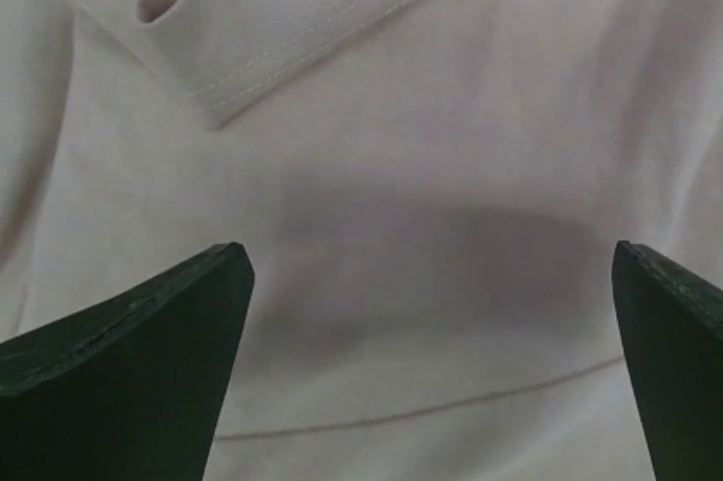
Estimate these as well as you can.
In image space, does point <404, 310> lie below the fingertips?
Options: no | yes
yes
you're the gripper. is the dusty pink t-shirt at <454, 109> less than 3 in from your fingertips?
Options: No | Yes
Yes
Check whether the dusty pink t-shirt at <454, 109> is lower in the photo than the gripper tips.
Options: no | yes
no
